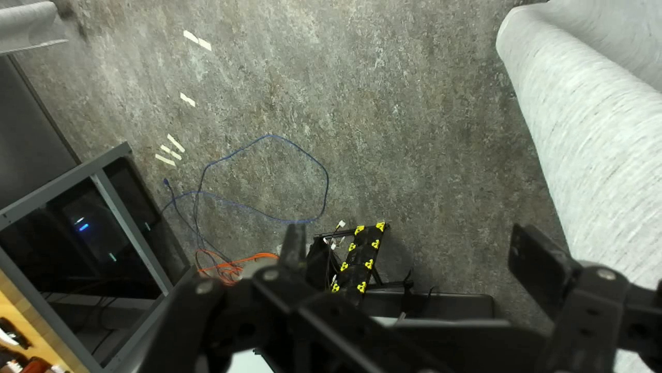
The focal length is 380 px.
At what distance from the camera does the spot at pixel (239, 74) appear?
5.1 feet
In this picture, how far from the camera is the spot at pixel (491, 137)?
4.4 feet
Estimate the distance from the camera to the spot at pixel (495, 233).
5.0 feet
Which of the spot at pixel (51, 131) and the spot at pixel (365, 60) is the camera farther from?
the spot at pixel (51, 131)
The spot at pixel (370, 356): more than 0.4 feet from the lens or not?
no
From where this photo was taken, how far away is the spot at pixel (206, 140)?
5.9 feet
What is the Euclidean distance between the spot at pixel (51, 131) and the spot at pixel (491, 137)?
7.4 feet
